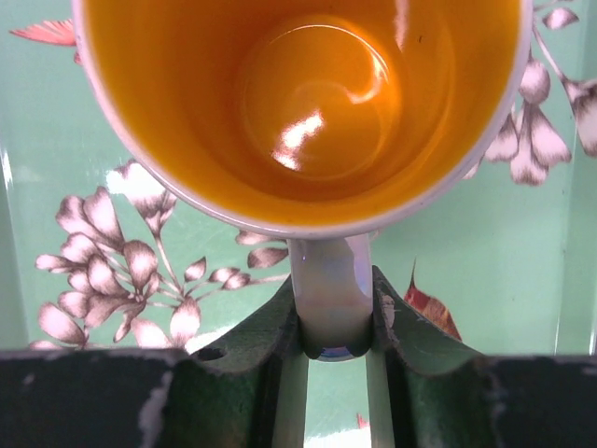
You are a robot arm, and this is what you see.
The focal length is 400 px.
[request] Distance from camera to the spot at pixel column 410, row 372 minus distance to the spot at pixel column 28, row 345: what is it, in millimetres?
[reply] Roughly -163 millimetres.
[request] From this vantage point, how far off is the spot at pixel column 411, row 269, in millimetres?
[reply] Roughly 207 millimetres.
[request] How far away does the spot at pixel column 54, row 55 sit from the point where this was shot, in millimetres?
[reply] Roughly 195 millimetres.
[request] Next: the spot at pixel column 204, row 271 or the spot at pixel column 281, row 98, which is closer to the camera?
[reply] The spot at pixel column 281, row 98.
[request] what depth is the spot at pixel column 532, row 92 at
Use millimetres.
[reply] Roughly 190 millimetres.
